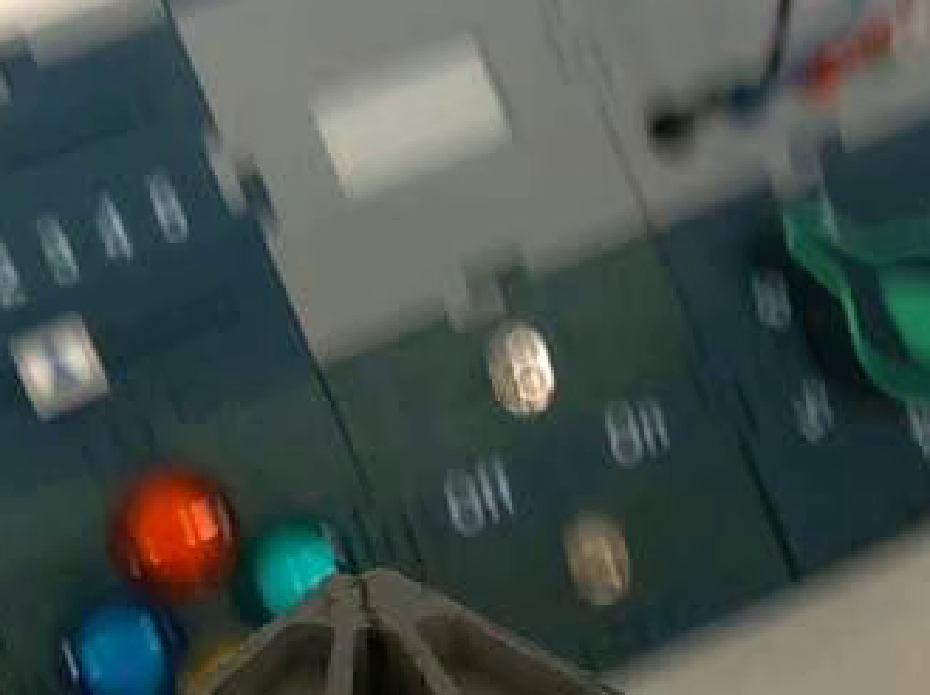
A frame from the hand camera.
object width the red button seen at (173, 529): 3.1 cm
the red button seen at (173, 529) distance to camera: 30.1 cm
